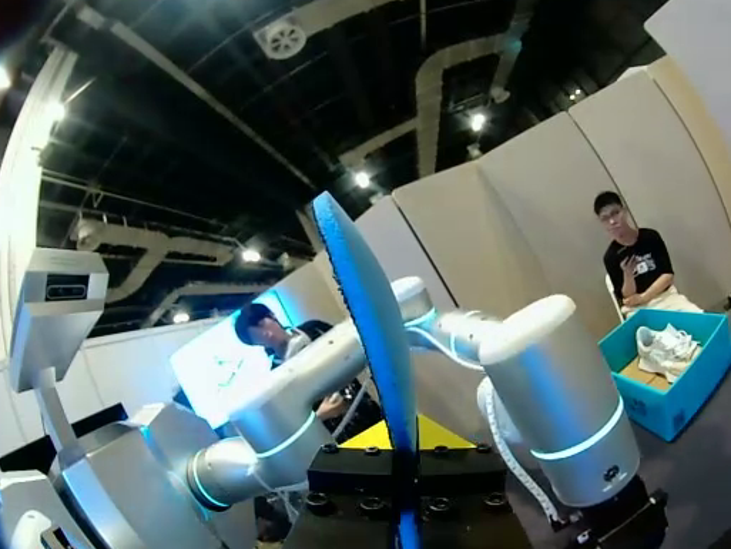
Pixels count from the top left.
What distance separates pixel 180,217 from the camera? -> 4.55 m, roughly.
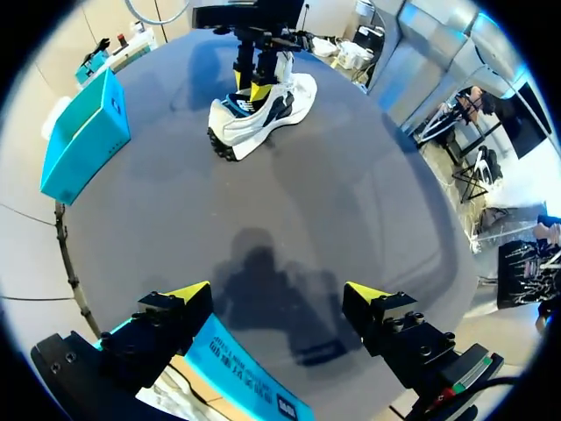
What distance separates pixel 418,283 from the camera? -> 0.31 m, roughly.
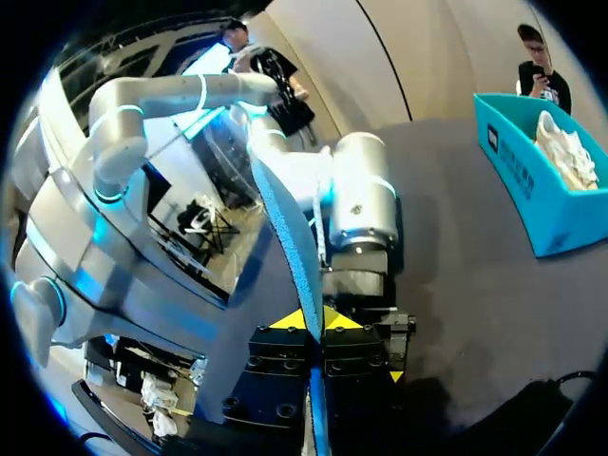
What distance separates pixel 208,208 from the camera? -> 2.08 m, roughly.
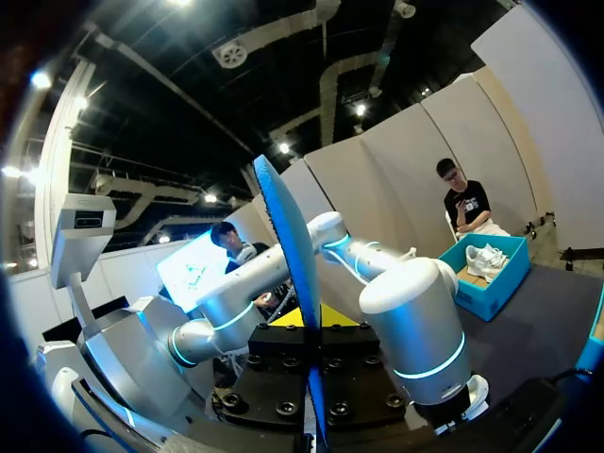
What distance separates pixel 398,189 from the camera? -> 1.88 m, roughly.
